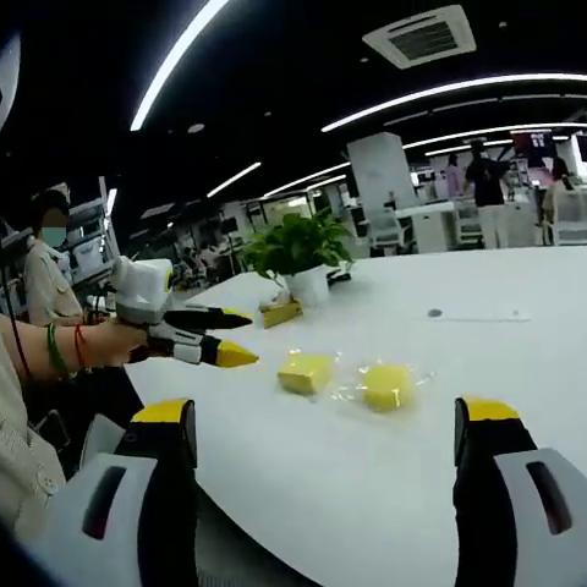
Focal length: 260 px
Question: To bring the camera into contact with one of the yellow silicone block at 305,373 or the potted plant, which needs more travel?
Answer: The potted plant.

Question: Taking the top-left corner as the origin, which would have the minimum y pixel coordinate, the potted plant or the yellow silicone block at 305,373?
Answer: The potted plant.

